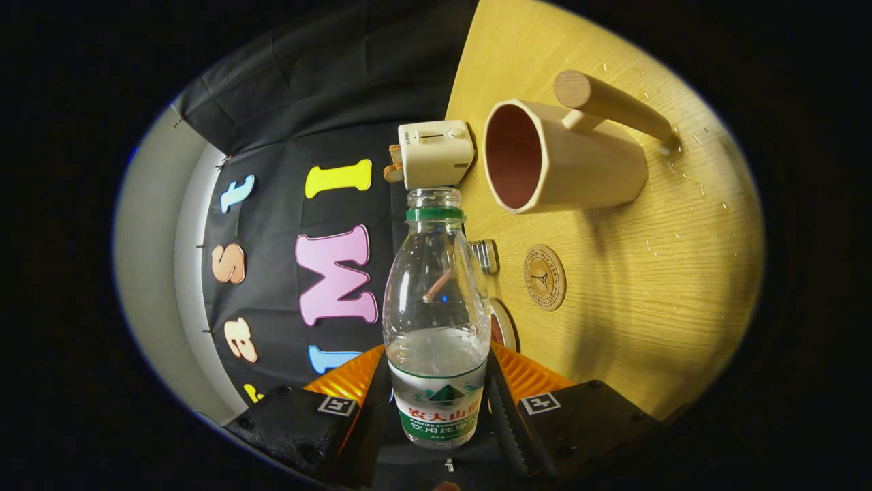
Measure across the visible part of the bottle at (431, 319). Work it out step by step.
Real span ≈ 5.5 cm
Edge pixels: (382, 319), (490, 319)
Span in the image = 490 − 382 = 108 px
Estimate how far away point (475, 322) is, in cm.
10.4
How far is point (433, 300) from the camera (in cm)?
10.1
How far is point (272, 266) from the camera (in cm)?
67.4
